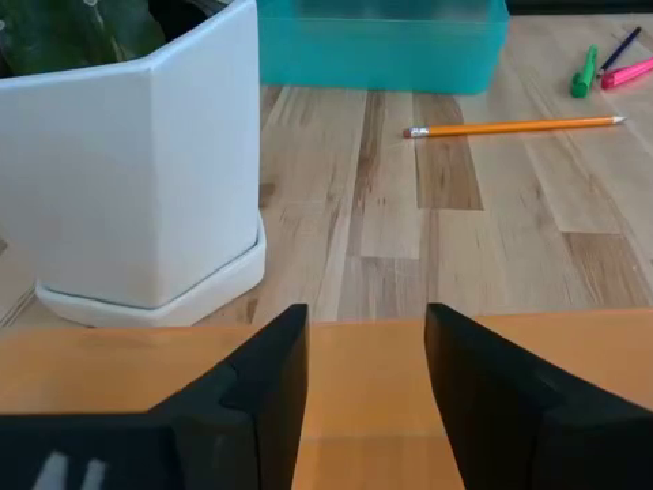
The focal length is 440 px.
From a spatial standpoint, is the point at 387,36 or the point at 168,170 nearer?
the point at 168,170

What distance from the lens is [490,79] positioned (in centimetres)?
44.7

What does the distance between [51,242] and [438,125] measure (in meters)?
0.300

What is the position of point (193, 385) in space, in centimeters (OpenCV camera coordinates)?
(-1.9, 2.1, 6.5)

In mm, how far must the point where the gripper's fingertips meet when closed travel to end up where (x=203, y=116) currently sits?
105

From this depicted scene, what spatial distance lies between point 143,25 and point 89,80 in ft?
0.225

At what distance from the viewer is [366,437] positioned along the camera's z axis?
0.183 m

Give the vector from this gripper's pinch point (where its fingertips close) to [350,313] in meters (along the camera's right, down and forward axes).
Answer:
(0.001, 0.018, 0.124)

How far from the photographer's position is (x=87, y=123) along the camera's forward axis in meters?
0.142

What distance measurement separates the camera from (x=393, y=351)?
0.703ft

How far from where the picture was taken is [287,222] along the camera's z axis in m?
0.292

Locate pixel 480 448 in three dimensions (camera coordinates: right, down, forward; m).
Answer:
(0.027, 0.036, 0.076)

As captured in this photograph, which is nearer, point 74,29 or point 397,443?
point 74,29

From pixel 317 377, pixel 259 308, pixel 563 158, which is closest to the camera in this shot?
pixel 317 377

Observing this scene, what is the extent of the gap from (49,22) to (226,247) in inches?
4.49

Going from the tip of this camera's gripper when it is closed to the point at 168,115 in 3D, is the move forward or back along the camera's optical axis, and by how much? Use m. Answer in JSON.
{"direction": "forward", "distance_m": 0.040}

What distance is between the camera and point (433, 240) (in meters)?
0.273

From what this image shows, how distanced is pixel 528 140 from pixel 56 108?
1.097 feet

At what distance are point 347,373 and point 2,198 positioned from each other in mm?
158

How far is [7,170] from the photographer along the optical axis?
154mm

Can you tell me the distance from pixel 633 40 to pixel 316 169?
1.486 ft

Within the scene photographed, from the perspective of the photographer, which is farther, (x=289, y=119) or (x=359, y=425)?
(x=289, y=119)

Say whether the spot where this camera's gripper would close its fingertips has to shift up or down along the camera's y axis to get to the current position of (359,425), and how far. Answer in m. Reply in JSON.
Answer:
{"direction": "down", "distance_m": 0.058}

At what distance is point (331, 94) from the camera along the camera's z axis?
0.436m

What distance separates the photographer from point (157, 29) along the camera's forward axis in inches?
7.62

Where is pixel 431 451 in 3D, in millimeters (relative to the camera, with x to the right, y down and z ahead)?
(43, 84, 178)

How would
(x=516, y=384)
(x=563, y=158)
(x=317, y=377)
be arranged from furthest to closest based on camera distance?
(x=563, y=158), (x=317, y=377), (x=516, y=384)
